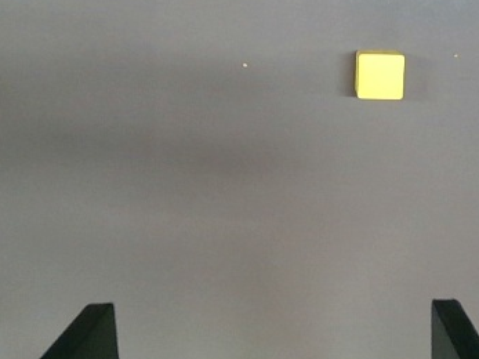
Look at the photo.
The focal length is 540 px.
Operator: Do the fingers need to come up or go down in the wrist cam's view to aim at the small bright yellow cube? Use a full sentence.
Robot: For pointing at the small bright yellow cube, the required shift in the wrist image is up.
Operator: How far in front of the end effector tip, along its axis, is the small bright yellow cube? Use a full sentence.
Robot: Along where the gripper points, the separation between its tips and the small bright yellow cube is 42.8 cm.
